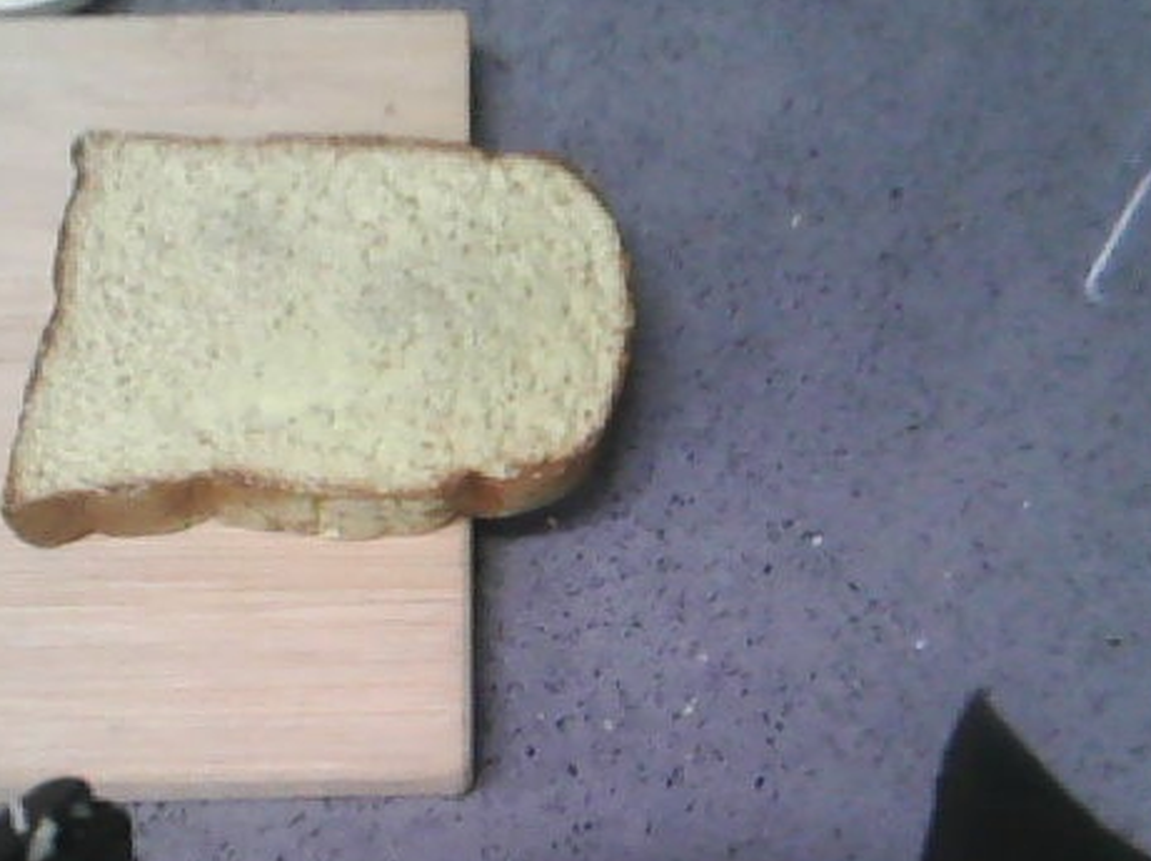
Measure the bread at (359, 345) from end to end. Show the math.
Real size ≈ 13.9 cm
Endpoints: (42, 337), (624, 352)
Size in pixels = √((624 - 42)² + (352 - 337)²) = 582 px
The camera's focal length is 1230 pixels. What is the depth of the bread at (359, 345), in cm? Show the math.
Depth = focal length × real size / size in pixels = 1230 × 13.9 / 582 = 29.4 cm
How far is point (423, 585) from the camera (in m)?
0.282
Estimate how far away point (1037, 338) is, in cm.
33.4
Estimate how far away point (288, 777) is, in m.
0.261
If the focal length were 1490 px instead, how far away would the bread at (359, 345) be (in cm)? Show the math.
Depth = focal length × real size / size in pixels = 1490 × 13.9 / 582 = 35.6 cm
